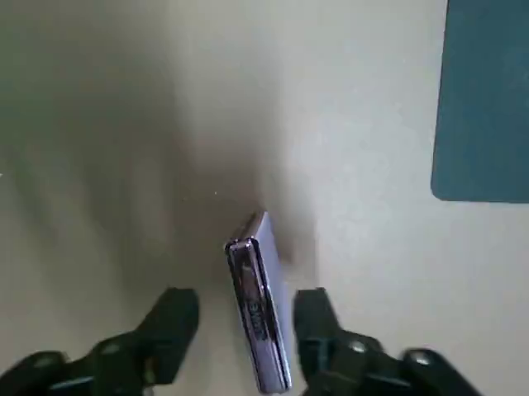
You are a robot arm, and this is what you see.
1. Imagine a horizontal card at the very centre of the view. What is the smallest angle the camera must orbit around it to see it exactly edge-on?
83 deg.
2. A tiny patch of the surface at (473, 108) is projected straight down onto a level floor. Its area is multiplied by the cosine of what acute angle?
1 deg.
